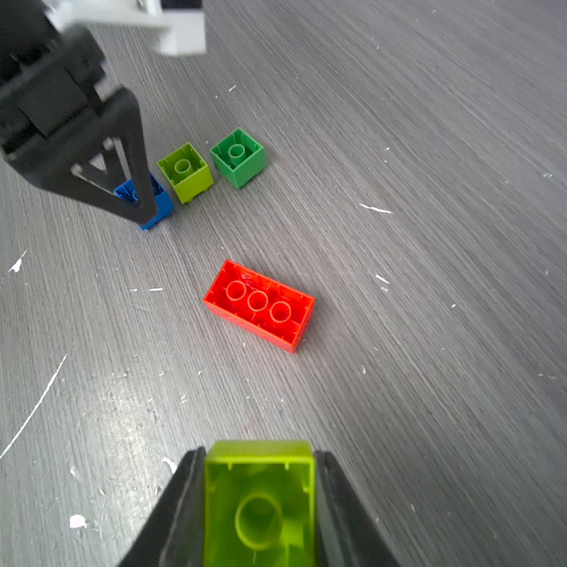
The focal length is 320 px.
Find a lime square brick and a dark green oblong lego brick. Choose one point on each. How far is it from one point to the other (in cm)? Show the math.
Lime square brick: pixel (261, 493), depth: about 8.4 cm
Dark green oblong lego brick: pixel (239, 154), depth: about 25.9 cm
Offset across the image: about 15.2 cm
Depth offset = 25.9 - 8.4 = 17.5 cm
Distance = sqrt(offset across the image^2 + depth offset^2) = sqrt(15.2^2 + 17.5^2) = 23.2 cm
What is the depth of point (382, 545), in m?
0.061
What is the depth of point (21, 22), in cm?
15.2
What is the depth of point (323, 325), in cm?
21.0
